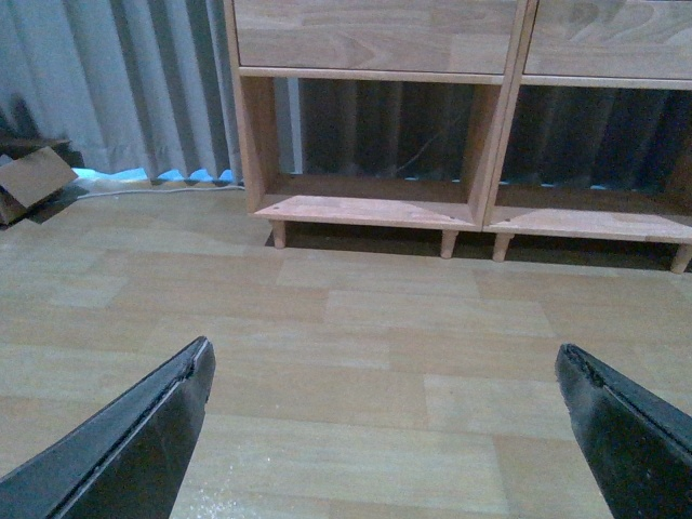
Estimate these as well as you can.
Q1. Depth-wise, the point at <471, 138> or the point at <350, 483>: which comes first?
A1. the point at <350, 483>

Q2. What's the range from the camera to the point at <606, 411>?
A2. 8.4 centimeters

Q3. How far back is the point at <190, 151> relative to the point at <509, 331>, as seen by the camera?
A3. 60.7 centimeters

